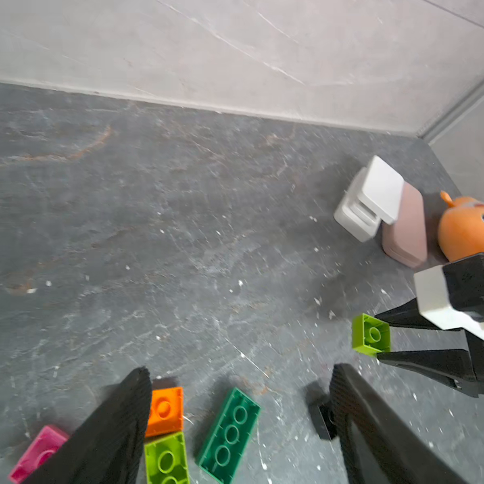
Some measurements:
Along the gripper's axis, how far is the dark green brick at x=229, y=433 ahead of the jaws?
Answer: 8 cm
Need the left-right offset of the dark green brick at x=229, y=433 wrt the fingertips.
Answer: 1 cm left
Along the gripper frame's vertical axis, how far is the orange brick at x=163, y=409 from where the gripper points?
Answer: 16 cm down
how much left or right till im lined up with the orange brick at x=163, y=409
Answer: 7 cm left
How far ahead of the fingertips is the orange brick at x=163, y=409, measured along the gripper's pointing direction?
Answer: 9 cm
